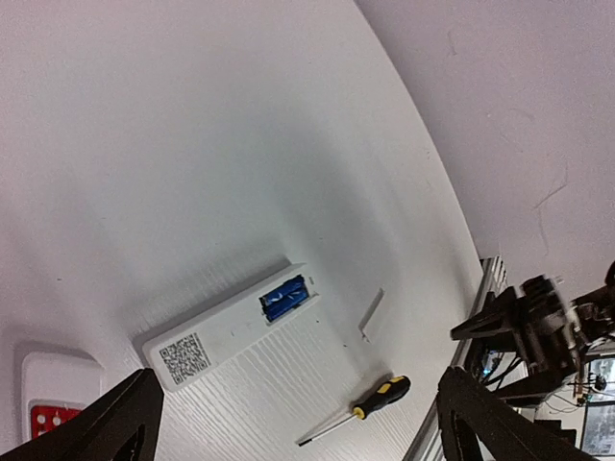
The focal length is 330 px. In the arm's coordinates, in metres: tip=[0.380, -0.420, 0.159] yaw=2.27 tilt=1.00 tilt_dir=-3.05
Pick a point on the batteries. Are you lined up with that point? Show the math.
Batteries: at (287, 297)
Spot straight below the gripper: (164, 356)
Offset right in the image ≈ 0.097 m
Offset up in the image ≈ 0.047 m
Image right, in the arm's axes = (cos(yaw), sin(yaw)) = (cos(2.27), sin(2.27)) = (-0.644, 0.765)
Image up, in the arm's axes = (-sin(yaw), cos(yaw)) = (-0.765, -0.644)
Move = offset right × image right + offset up × image up = 0.097 × (-0.644, 0.765) + 0.047 × (-0.765, -0.644) = (-0.098, 0.044) m
Goal = tip + move = (0.380, -0.420) + (-0.098, 0.044) = (0.282, -0.376) m
Distance to move = √((-0.098)² + 0.044²) = 0.107 m
Lined up (within 0.02 m)? 0.107 ≥ 0.02, so no
